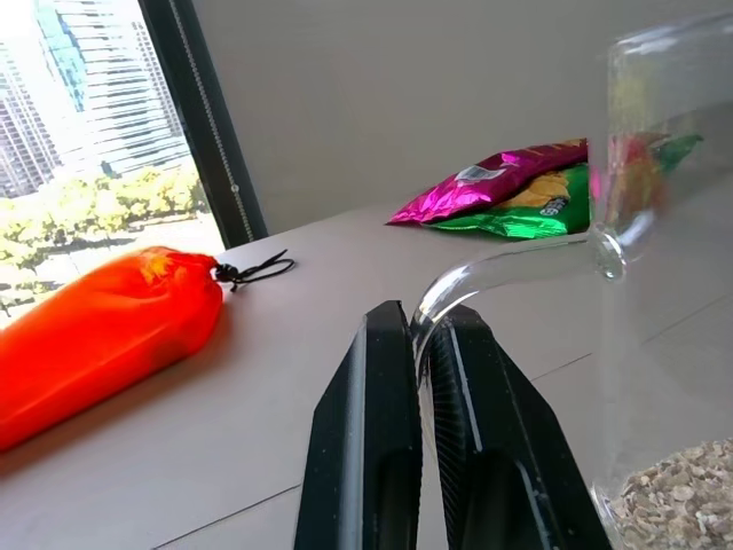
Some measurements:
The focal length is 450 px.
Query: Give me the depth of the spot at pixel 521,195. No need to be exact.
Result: roughly 35 cm
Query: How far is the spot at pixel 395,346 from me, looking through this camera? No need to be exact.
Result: roughly 7 cm
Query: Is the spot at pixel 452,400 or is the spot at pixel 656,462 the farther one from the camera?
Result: the spot at pixel 656,462
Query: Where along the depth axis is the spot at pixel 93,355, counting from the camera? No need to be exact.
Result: roughly 23 cm
